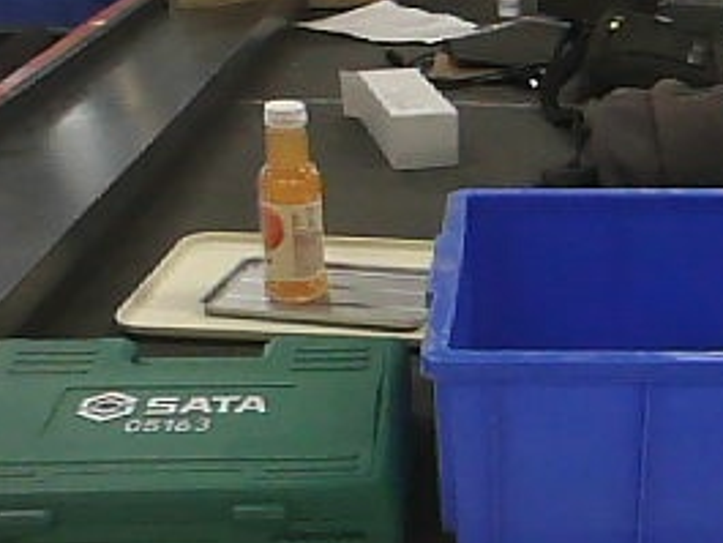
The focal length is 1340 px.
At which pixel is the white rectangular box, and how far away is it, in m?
(413, 126), 1.766 m
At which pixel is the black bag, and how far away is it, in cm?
(688, 36), 214.9 cm
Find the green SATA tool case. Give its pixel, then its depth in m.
(34, 462), 0.945 m
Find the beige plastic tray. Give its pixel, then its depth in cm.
(175, 298), 138.0 cm
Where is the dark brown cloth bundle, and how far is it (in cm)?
(675, 132), 157.3 cm
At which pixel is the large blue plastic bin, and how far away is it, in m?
(658, 383), 0.864 m
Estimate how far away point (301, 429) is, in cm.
98.8
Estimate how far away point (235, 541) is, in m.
0.917
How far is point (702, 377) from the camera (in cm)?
85.8
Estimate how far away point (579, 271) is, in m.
1.186
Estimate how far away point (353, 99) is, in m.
1.987
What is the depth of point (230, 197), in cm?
168.7
